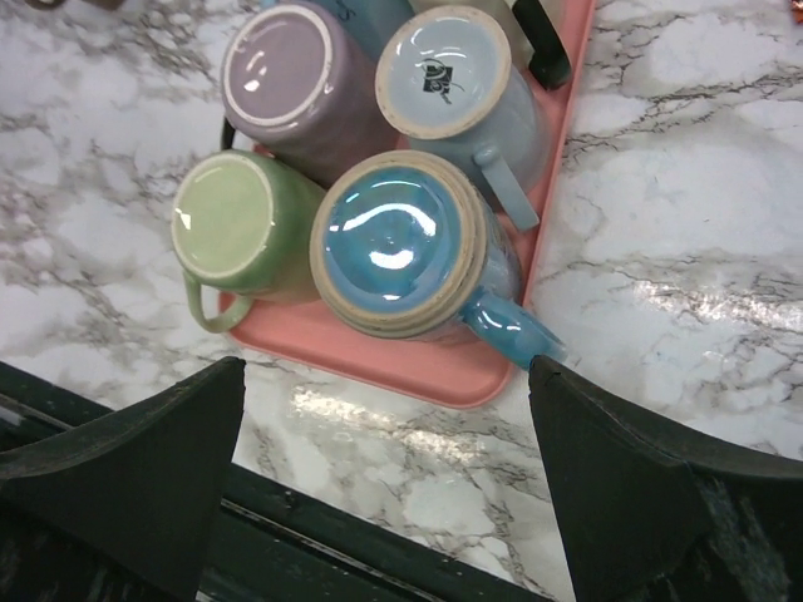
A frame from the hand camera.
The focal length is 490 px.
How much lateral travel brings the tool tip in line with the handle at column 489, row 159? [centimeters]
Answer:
Maybe 4.9 centimeters to the right.
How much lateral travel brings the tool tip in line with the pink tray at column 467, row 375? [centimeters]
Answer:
Maybe 4.6 centimeters to the right.
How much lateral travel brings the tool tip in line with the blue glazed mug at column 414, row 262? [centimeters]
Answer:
Maybe 1.1 centimeters to the right.
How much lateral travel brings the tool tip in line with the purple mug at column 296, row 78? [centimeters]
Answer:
Maybe 5.2 centimeters to the left.
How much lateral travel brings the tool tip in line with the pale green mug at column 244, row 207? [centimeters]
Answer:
Maybe 8.1 centimeters to the left.
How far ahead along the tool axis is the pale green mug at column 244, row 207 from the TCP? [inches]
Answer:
5.3 inches forward.
